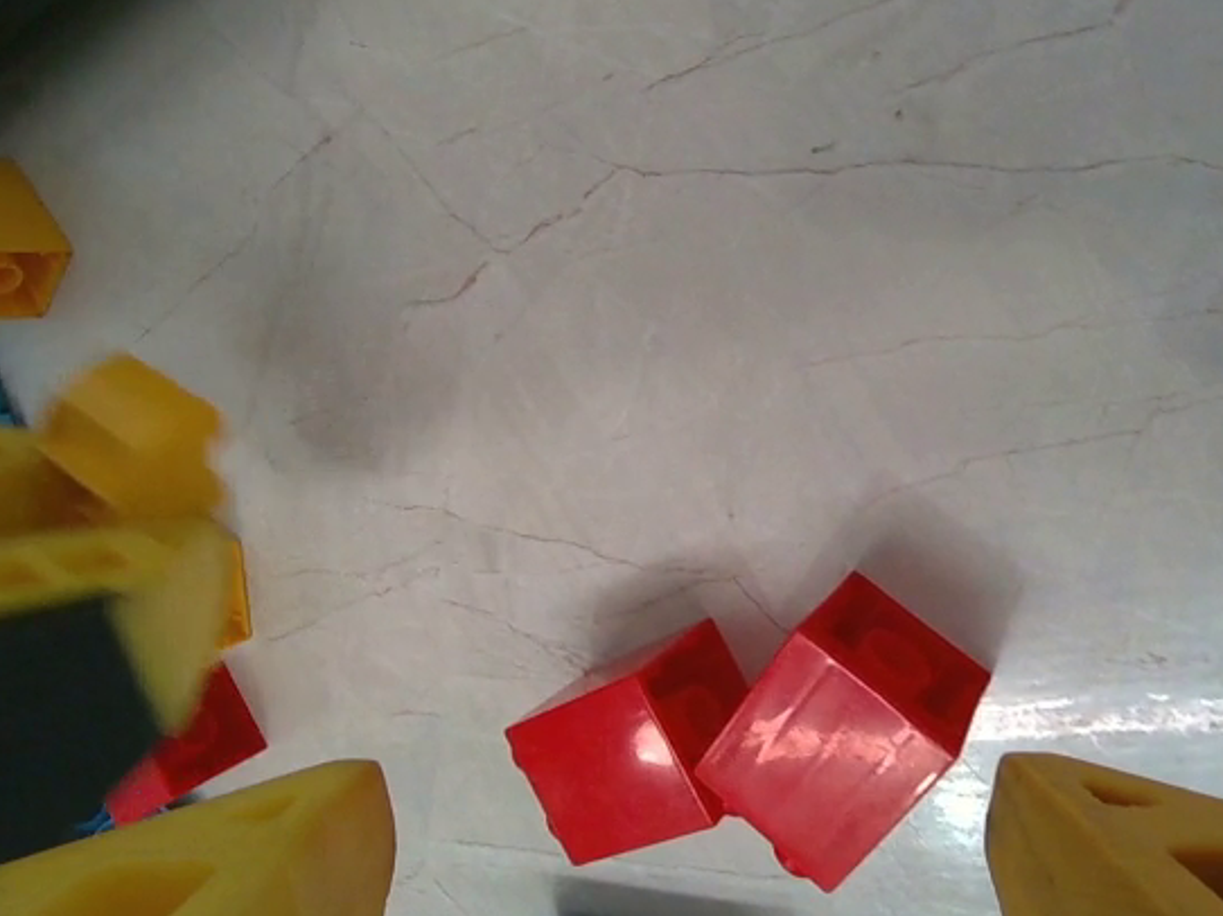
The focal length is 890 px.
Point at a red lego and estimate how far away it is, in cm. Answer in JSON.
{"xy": [847, 729], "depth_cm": 14.3}
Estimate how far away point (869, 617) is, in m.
0.16
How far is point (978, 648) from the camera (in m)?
0.16
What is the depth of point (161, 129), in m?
0.24
